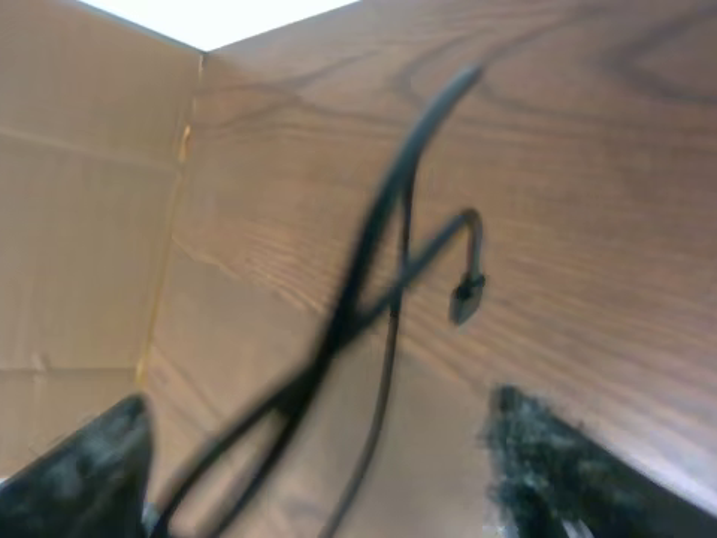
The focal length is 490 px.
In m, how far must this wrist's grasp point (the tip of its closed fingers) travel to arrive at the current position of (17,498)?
0.05

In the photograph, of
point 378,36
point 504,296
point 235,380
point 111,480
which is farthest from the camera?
point 235,380

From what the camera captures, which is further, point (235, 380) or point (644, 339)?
point (235, 380)

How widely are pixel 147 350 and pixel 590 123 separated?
83.3 cm

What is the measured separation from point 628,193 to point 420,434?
0.24m

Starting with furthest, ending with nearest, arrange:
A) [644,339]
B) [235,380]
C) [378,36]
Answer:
[235,380] → [378,36] → [644,339]

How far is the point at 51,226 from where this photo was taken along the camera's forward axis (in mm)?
749

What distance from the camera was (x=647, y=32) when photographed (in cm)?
32.2

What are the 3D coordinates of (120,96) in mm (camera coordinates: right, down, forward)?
(-401, -291, 776)

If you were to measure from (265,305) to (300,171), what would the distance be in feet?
0.57

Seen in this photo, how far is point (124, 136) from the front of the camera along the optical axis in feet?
2.60

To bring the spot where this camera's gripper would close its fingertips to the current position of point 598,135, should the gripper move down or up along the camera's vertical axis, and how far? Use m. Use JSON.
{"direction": "up", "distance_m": 0.123}

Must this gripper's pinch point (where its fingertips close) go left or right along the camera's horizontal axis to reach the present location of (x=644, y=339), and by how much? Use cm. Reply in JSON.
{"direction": "right", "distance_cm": 17.9}

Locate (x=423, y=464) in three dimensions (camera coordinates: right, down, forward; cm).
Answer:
(5.3, 16.3, 41.1)

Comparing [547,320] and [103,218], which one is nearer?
[547,320]

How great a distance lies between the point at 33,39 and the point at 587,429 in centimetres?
85.7

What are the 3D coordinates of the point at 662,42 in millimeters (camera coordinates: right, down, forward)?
(186, -140, 316)

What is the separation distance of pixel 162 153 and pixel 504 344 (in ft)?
2.32

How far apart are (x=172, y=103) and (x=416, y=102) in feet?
1.81

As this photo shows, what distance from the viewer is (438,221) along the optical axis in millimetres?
427

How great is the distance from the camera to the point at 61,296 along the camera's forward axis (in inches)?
30.78

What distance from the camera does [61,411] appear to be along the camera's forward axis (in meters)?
0.83

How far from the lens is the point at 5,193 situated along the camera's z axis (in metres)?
0.70

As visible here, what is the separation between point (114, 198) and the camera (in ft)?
2.64

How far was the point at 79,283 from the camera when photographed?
796 mm

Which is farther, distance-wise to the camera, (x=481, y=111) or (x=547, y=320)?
(x=481, y=111)

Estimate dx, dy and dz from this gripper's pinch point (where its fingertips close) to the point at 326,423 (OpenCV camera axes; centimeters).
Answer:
(-2.5, 12.7, 41.0)
